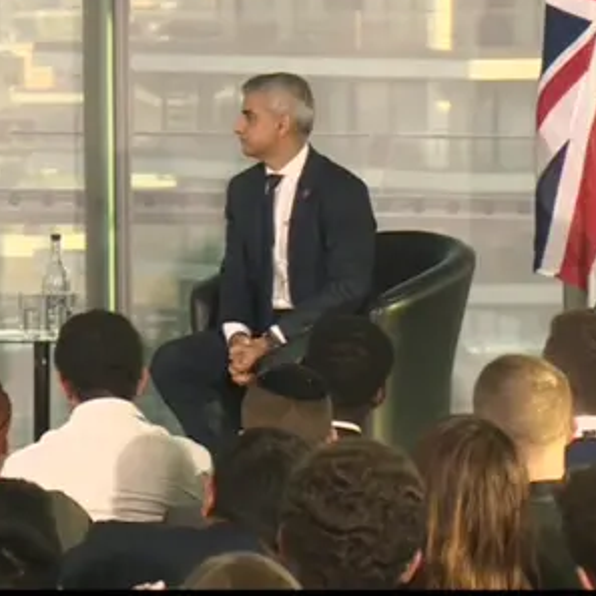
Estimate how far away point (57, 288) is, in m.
14.453
